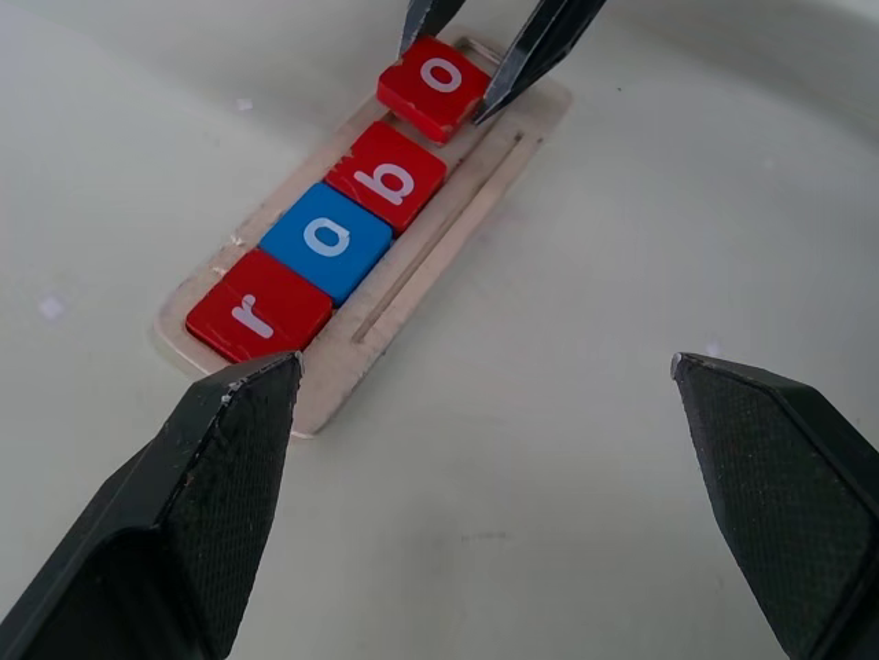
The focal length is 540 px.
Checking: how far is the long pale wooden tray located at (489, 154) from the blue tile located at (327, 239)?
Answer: They're about 6.9 cm apart.
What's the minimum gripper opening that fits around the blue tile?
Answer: Probably around 3.2 cm.
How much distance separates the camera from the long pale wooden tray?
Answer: Around 19.6 cm.
